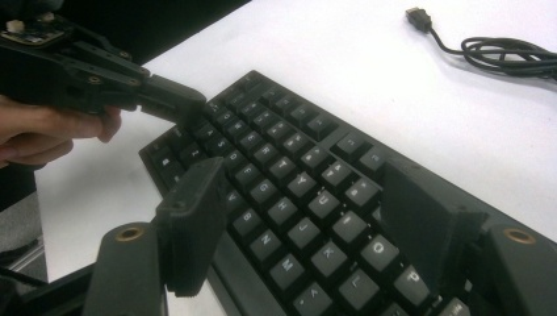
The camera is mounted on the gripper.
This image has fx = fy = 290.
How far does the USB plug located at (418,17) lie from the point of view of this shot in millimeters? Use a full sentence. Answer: The USB plug located at (418,17) has a depth from the camera of 273 millimeters.
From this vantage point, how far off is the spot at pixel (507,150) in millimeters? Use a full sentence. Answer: The spot at pixel (507,150) is at a depth of 171 millimeters.
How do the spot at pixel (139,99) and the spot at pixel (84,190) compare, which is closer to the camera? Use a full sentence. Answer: Of the spot at pixel (139,99) and the spot at pixel (84,190), the camera is closer to the spot at pixel (139,99).
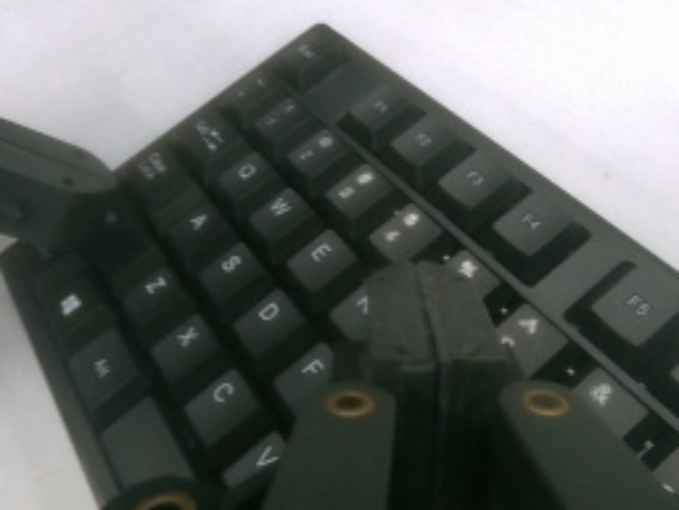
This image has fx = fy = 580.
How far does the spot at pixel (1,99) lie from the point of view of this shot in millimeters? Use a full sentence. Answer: The spot at pixel (1,99) has a depth from the camera of 248 millimeters.
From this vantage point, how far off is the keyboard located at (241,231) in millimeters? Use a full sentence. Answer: The keyboard located at (241,231) is at a depth of 155 millimeters.
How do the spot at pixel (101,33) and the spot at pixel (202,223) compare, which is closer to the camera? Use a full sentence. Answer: Of the spot at pixel (101,33) and the spot at pixel (202,223), the camera is closer to the spot at pixel (202,223).
